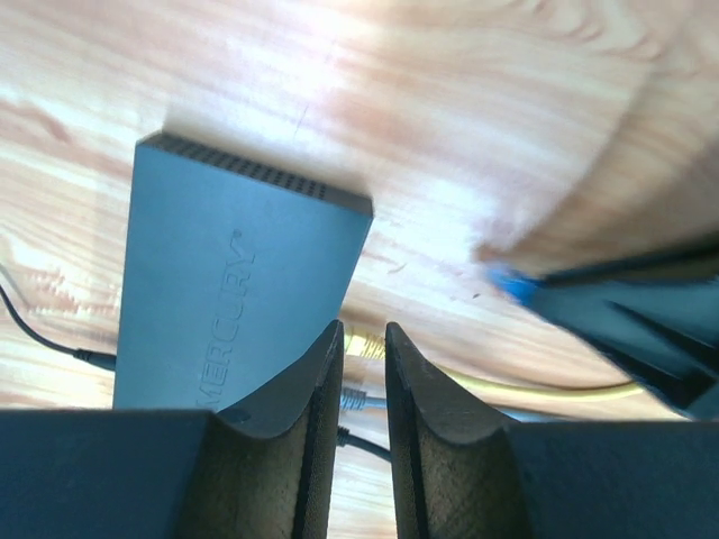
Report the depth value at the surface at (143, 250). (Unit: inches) Somewhere near 8 inches.
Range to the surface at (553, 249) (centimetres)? 22 centimetres from the camera.
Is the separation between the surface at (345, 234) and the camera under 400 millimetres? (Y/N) Y.
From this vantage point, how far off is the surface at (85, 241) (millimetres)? The surface at (85, 241) sits about 217 millimetres away.
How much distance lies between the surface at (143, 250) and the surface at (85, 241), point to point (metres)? ~0.05 metres
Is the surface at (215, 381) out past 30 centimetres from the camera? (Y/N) N.
